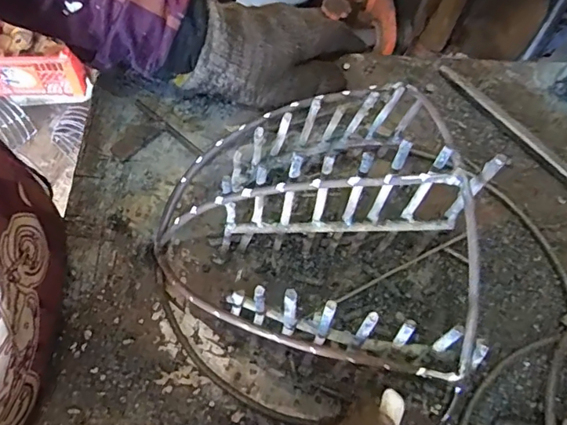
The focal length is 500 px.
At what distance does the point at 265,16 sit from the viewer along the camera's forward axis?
402 millimetres

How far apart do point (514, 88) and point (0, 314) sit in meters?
0.446

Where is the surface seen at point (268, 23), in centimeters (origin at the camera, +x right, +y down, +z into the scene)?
(-1.2, -15.1, 40.0)

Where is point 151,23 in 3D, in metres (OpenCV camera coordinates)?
(-0.094, -0.135, 0.351)

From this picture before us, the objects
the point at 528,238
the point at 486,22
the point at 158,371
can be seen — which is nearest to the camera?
the point at 158,371

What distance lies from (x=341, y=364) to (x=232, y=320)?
0.092 meters

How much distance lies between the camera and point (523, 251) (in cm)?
38.8

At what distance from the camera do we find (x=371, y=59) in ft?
1.499

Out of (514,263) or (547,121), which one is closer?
(514,263)

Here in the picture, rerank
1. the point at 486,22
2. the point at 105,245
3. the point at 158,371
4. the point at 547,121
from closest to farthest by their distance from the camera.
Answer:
the point at 158,371 → the point at 105,245 → the point at 547,121 → the point at 486,22

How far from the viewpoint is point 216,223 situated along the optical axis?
0.373m

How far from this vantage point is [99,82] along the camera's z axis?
1.344 ft

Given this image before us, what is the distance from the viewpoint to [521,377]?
0.343 metres

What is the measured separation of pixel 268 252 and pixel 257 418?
113 millimetres

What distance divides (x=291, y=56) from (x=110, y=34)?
0.136 meters

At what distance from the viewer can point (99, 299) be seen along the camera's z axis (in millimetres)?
334

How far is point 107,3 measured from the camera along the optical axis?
0.333 m

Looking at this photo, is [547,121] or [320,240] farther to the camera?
[547,121]

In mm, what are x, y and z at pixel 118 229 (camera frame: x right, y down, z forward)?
(-122, 12, 359)

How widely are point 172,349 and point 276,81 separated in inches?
8.51

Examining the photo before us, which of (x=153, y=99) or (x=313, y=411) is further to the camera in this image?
(x=153, y=99)

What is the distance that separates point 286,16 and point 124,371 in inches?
11.59

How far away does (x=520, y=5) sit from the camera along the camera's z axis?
100.6 centimetres
